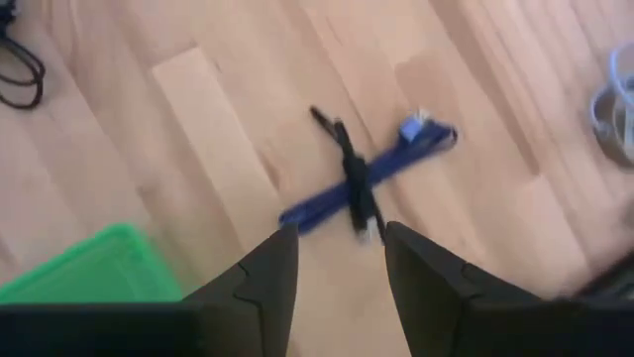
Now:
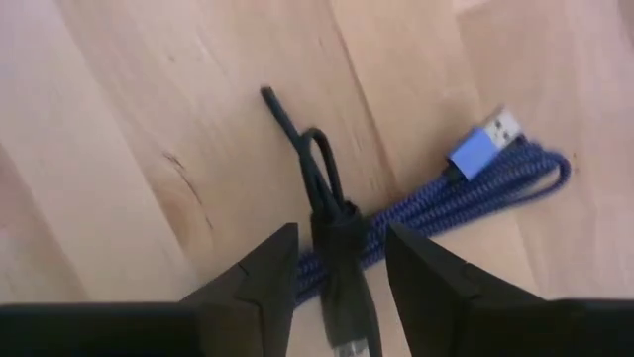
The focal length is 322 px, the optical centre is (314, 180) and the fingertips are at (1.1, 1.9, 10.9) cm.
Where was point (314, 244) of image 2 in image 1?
[343, 173]
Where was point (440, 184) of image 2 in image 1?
[397, 145]
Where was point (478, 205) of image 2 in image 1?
[417, 154]
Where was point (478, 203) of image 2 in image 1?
[417, 153]
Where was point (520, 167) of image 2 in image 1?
[433, 133]
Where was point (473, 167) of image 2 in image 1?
[411, 136]
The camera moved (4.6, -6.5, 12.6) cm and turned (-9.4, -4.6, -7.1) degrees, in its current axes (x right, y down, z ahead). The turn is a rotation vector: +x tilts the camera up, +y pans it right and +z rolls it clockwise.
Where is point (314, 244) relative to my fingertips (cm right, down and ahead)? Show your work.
Match in image 1: (343, 173)
Lens distortion: small
Corrected for the turn = (343, 173) rotated by (9.4, 4.6, 7.1) degrees = (374, 125)
Disparity in y = 125 - 244 = -119 px
Pixels from centre = 125 - 180 = -55 px
Depth = (focal length × move down - pixels from centre × move ahead) / disparity = (322 × (-6.5) - (-55) × 12.6) / (-119) = (-2093 - (-693)) / (-119) = -1400 / (-119) = 11.8 cm
Right of the camera = (x - centre x) × depth / focal length = (314 - 314) × 11.8 / 322 = 0.0 cm
Down from the camera = (y - centre y) × depth / focal length = (244 - 180) × 11.8 / 322 = 2.3 cm
Offset = (right, down, depth) - fingertips = (0.0, 2.3, 11.8) - (1.1, 1.9, 10.9) = (-1.1, 0.4, 0.9) cm
Would closing now pinch that exact spot? maybe
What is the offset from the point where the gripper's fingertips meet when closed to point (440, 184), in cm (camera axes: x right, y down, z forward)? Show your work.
Match in image 1: (397, 145)
Lens distortion: small
Corrected for the turn = (397, 145) rotated by (9.4, 4.6, 7.1) degrees = (435, 102)
Disparity in y = 102 - 184 = -82 px
Pixels from centre = 102 - 180 = -78 px
Depth = (focal length × move down - pixels from centre × move ahead) / disparity = (322 × (-6.5) - (-78) × 12.6) / (-82) = (-2093 - (-982.8)) / (-82) = -1110.2 / (-82) = 13.5 cm
Right of the camera = (x - centre x) × depth / focal length = (440 - 314) × 13.5 / 322 = 5.3 cm
Down from the camera = (y - centre y) × depth / focal length = (184 - 180) × 13.5 / 322 = 0.2 cm
Offset = (right, down, depth) - fingertips = (5.3, 0.2, 13.5) - (1.1, 1.9, 10.9) = (4.2, -1.7, 2.6) cm
Would closing now pinch that exact spot? no
